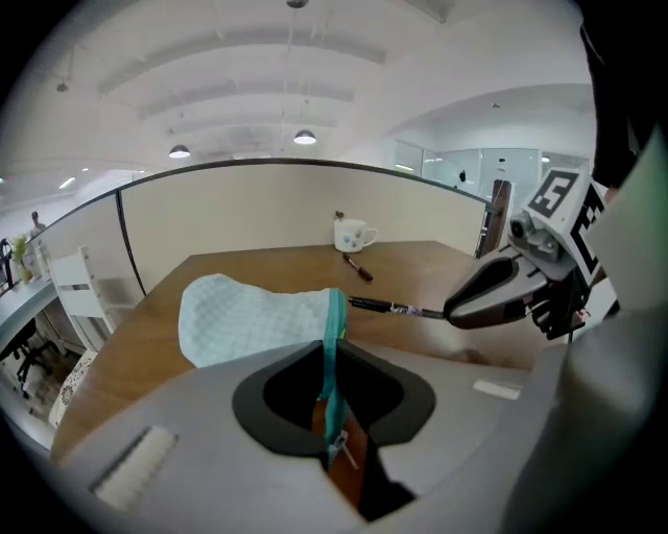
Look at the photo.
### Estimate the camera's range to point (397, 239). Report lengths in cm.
Roughly 61.3 centimeters

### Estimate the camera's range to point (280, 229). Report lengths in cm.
Roughly 46.7 centimeters

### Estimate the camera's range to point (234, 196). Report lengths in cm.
Roughly 39.0 centimeters

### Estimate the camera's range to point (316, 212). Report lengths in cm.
Roughly 48.0 centimeters

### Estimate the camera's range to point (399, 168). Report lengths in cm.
Roughly 328.9 centimeters

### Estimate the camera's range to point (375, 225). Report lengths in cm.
Roughly 55.9 centimeters

